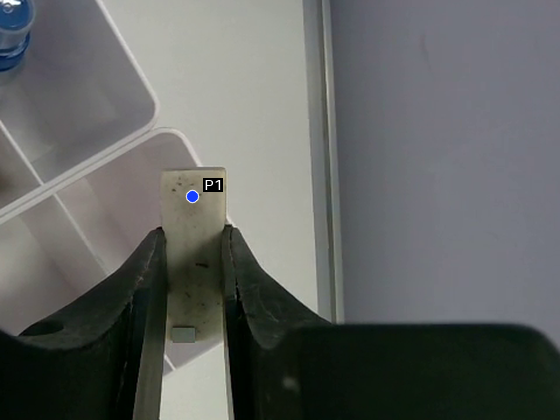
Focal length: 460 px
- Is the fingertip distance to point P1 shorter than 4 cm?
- yes
